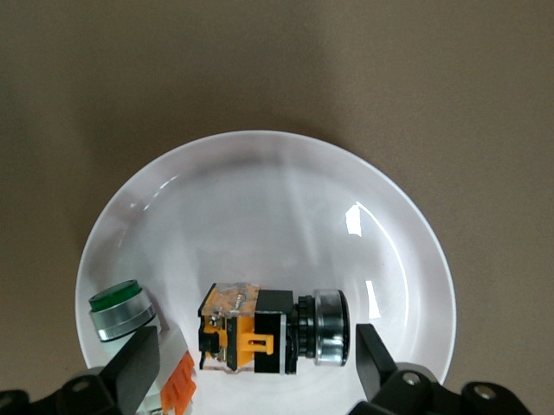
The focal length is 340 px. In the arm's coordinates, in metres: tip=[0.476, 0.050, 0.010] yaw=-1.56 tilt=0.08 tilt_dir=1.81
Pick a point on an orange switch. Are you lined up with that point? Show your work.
Orange switch: at (251, 337)
Spot straight below the gripper: (257, 330)
Error right in the picture ≈ 0.000 m
Error up in the picture ≈ 0.008 m (measured parallel to the ground, though from here the point appears below the landing spot)
Picture right, in the arm's axes = (cos(yaw), sin(yaw)) = (cos(-1.56), sin(-1.56)) = (0.011, -1.000)
Picture up, in the arm's axes = (-sin(yaw), cos(yaw)) = (1.000, 0.011)
Move = error right * picture right + error up * picture up = 0.000 * (0.011, -1.000) + 0.008 * (1.000, 0.011) = (0.008, 0.000) m
Target = tip + move = (0.476, 0.050) + (0.008, 0.000) = (0.484, 0.050) m
Distance to move = sqrt(0.008^2 + 0.000^2) = 0.008 m
Lined up (within 0.02 m)? 0.008 < 0.02, so yes
